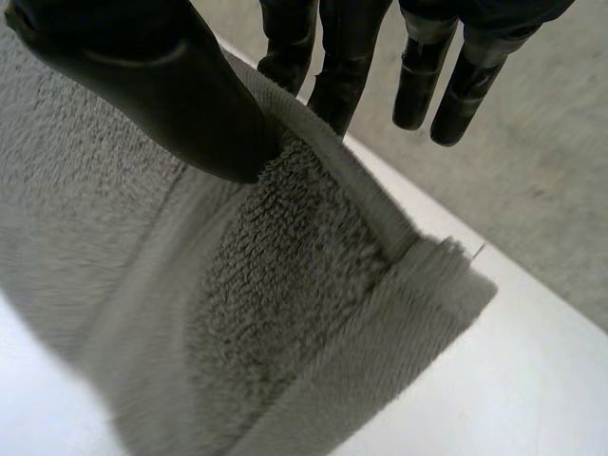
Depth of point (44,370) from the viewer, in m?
0.274

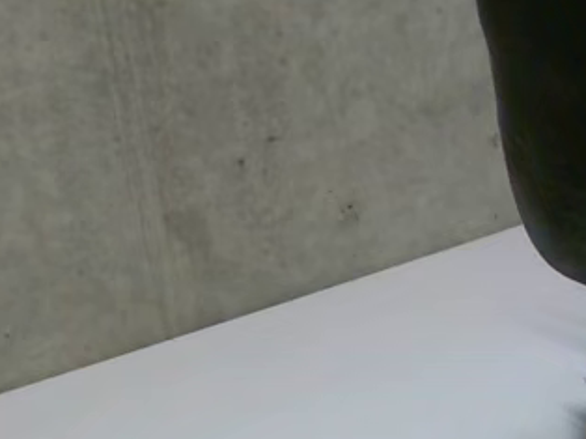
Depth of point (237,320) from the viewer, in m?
0.744

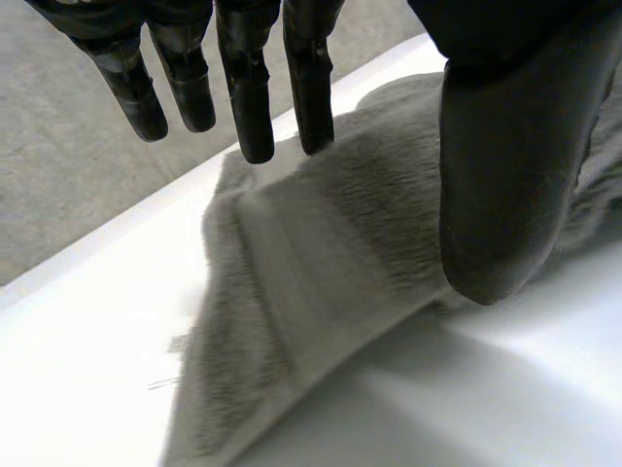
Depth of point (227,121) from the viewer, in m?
0.679

